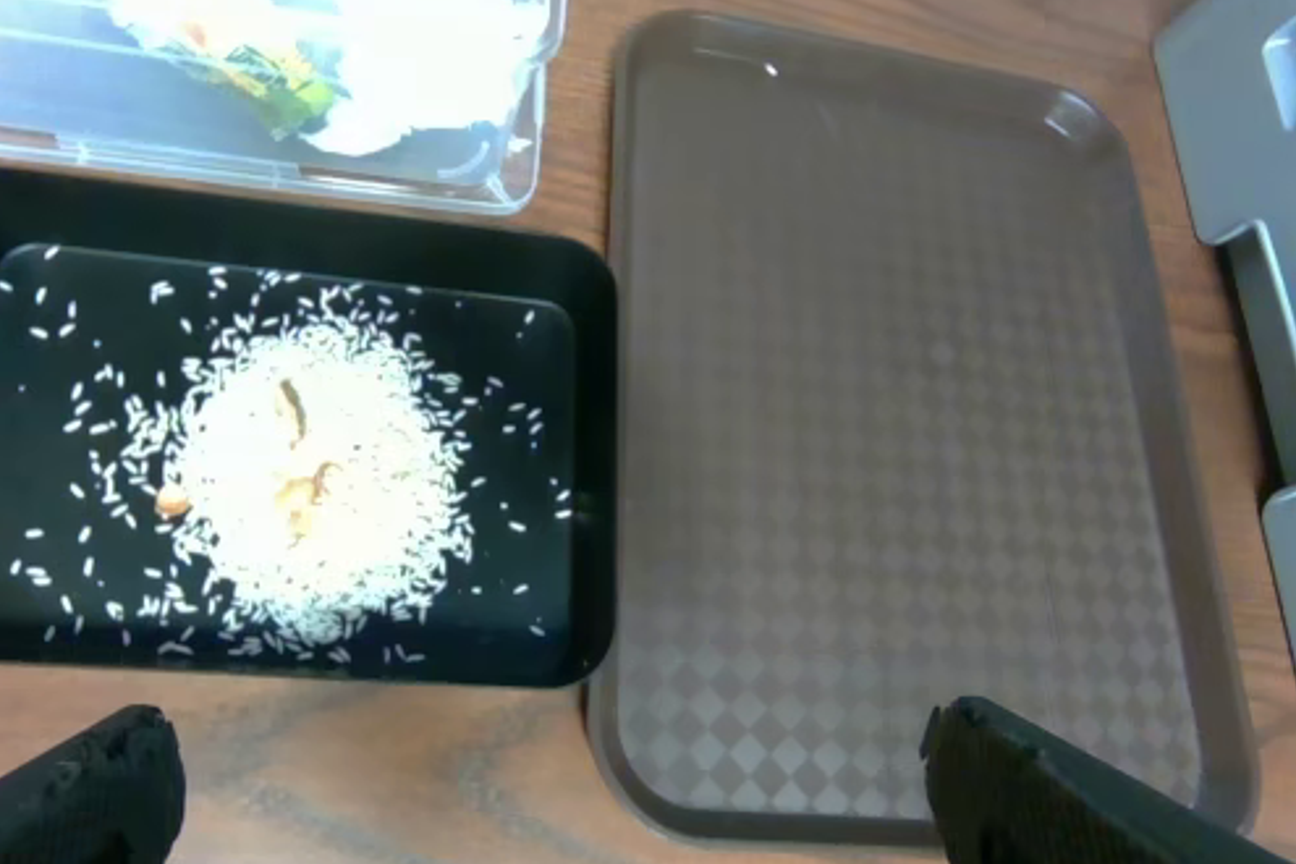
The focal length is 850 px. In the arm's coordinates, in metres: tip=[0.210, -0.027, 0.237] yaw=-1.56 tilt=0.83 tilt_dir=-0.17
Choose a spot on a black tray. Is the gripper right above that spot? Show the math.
Black tray: at (509, 310)
Where the gripper would land: (417, 755)
Error right in the picture ≈ 0.029 m
Error up in the picture ≈ 0.194 m
Picture right, in the arm's axes = (cos(yaw), sin(yaw)) = (cos(-1.56), sin(-1.56)) = (0.011, -1.000)
Picture up, in the arm's axes = (-sin(yaw), cos(yaw)) = (1.000, 0.011)
Move = error right × picture right + error up × picture up = 0.029 × (0.011, -1.000) + 0.194 × (1.000, 0.011) = (0.194, -0.027) m
New position = tip + move = (0.210, -0.027) + (0.194, -0.027) = (0.404, -0.054) m
Length of the move = √(0.194² + (-0.027)²) = 0.196 m
Lined up (within 0.02 m)? 0.196 ≥ 0.02, so no
